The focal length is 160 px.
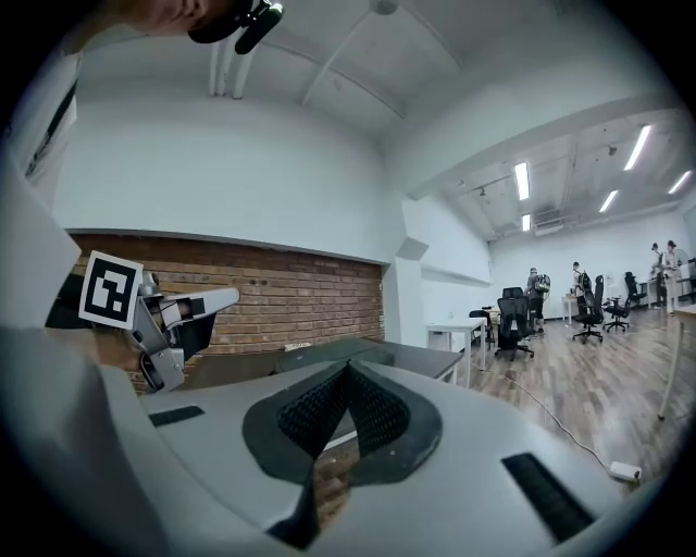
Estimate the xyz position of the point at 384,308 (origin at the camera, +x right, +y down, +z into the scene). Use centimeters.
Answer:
(33.7, 27.6, 154.0)

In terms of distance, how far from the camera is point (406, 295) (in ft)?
4.83

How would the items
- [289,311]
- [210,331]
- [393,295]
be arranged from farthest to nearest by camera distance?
[393,295] > [289,311] > [210,331]

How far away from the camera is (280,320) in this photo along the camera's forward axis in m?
1.01

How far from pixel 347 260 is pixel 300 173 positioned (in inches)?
31.32

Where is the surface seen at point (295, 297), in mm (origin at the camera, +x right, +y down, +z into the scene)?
(-369, 123, 1095)

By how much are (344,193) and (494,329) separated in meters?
3.92

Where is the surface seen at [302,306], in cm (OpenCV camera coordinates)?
(-32.2, 18.6, 111.7)

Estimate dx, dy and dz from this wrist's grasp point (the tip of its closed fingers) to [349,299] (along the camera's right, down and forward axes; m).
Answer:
(0.011, 0.113, 1.241)

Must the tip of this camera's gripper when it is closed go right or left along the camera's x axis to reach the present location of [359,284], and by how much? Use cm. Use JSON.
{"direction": "right", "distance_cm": 9.7}

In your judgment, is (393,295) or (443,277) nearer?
(393,295)

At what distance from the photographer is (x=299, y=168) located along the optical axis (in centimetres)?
110.9

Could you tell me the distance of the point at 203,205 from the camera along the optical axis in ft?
2.36

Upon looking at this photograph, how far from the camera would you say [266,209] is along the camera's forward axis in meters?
0.93

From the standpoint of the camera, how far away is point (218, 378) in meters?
0.49

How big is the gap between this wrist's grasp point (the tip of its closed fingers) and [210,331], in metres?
0.20

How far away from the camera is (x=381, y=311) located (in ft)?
5.02

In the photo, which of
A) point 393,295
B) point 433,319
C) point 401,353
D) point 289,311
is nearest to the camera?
point 401,353

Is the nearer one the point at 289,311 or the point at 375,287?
the point at 289,311

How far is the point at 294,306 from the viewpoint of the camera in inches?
42.55

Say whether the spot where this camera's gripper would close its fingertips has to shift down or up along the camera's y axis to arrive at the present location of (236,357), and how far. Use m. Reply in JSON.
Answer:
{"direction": "down", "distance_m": 0.381}

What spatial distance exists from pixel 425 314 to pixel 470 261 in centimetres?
209.5

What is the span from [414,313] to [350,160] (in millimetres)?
1653

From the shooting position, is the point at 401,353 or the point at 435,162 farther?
the point at 435,162

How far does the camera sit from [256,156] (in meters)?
0.92

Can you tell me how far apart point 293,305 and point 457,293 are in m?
2.81

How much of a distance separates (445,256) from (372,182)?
1520 millimetres
